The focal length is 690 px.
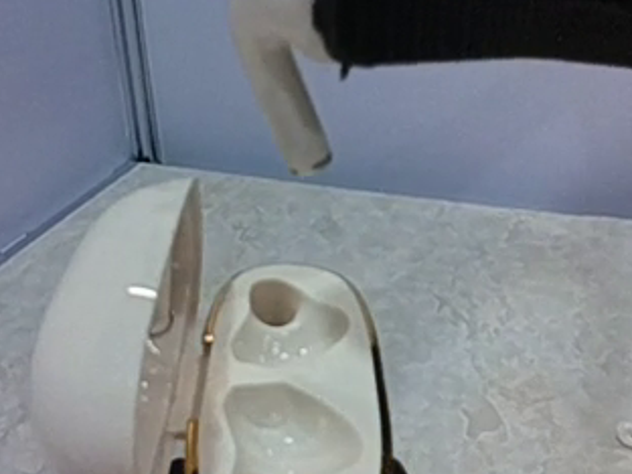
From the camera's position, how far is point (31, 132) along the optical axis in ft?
2.491

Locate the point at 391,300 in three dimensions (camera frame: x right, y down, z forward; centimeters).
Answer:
(6.8, 5.8, 62.2)

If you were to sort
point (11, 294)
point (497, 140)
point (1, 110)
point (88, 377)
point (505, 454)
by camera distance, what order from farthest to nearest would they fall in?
1. point (497, 140)
2. point (1, 110)
3. point (11, 294)
4. point (505, 454)
5. point (88, 377)

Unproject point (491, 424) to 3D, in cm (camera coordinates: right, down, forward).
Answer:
(12.7, 13.8, 48.2)

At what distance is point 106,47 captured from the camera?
867 millimetres

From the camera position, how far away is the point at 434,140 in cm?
82.1

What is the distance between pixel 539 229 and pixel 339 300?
0.660m

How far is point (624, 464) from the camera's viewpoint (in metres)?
0.432

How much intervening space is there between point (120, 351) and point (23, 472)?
1.490ft

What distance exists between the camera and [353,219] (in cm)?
75.5

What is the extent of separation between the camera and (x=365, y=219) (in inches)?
29.70

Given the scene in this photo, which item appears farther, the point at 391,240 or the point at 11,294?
the point at 391,240

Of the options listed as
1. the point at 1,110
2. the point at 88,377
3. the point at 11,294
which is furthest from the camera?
the point at 1,110

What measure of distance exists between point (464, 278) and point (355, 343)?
57.6 centimetres

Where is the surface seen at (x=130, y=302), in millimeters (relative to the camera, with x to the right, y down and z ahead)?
(-19, 7, 70)

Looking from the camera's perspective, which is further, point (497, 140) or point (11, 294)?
point (497, 140)

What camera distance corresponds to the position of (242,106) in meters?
0.899

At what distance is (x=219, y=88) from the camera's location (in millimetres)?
899

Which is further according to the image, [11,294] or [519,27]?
[11,294]

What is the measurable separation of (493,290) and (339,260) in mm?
155

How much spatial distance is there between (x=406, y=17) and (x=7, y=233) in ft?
2.543

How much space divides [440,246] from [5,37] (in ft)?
1.720

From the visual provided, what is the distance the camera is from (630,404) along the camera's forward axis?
1.580 feet
